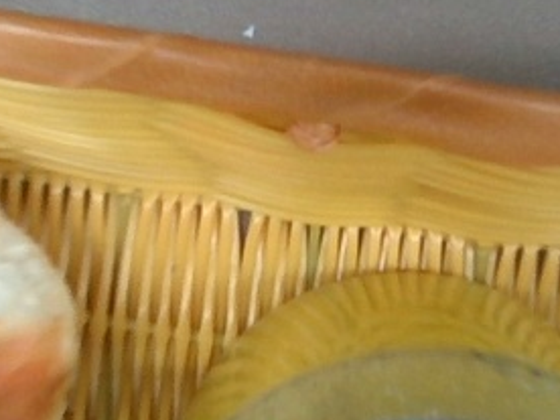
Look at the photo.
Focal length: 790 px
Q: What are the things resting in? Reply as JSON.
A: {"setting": "woven basket"}
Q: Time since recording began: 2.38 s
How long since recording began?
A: 2.38 s
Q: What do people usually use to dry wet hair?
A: A towel or hair dryer
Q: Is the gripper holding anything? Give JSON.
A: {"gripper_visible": false, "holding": null}
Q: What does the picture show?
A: A close-up of a woven, straw-coloured container with a brown rim, with a rounded yellow-green object and part of a white and orange object in view.
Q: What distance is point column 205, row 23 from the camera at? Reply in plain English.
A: It's about 19.0 cm away.
